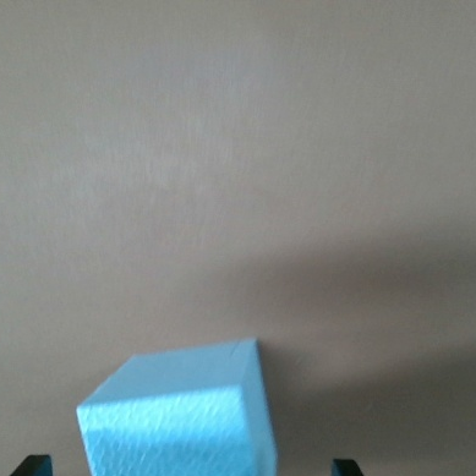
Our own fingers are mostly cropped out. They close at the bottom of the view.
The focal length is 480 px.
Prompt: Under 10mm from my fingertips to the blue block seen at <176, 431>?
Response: Nope.

